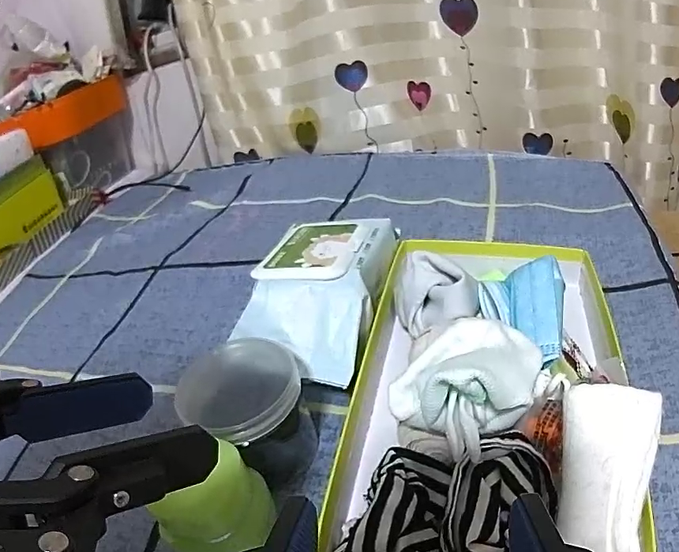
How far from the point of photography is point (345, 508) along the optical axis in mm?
225

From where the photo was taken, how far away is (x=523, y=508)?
0.10 meters

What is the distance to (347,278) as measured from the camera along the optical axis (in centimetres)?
30.2

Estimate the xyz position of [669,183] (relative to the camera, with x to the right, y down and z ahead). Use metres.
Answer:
(0.506, -0.175, 0.635)

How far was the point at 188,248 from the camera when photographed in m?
0.54

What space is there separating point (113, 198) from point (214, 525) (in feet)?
2.40

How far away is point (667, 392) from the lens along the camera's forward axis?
25.7cm

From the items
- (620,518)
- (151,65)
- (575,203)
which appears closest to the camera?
(620,518)

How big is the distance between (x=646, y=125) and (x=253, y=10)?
610 millimetres

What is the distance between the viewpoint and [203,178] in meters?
0.75

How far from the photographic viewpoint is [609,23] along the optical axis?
0.56 m

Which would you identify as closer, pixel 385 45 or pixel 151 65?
pixel 385 45

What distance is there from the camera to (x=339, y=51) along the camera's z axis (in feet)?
2.18

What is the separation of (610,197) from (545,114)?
22.2 cm

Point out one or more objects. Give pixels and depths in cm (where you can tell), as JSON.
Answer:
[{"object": "clear lidded jar", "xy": [245, 397]}, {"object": "grey sock", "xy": [431, 287], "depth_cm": 29.7}, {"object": "striped sock", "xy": [451, 516], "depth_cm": 18.5}, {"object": "lime-green box", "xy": [379, 408]}, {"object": "heart-print curtain", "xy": [569, 2], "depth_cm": 55.8}, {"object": "green dome", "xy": [214, 500], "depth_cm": 19.0}]

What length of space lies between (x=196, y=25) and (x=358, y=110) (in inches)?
11.39

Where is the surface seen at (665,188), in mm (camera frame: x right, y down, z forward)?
(503, -167, 640)

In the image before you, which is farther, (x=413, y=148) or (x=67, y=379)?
(x=413, y=148)
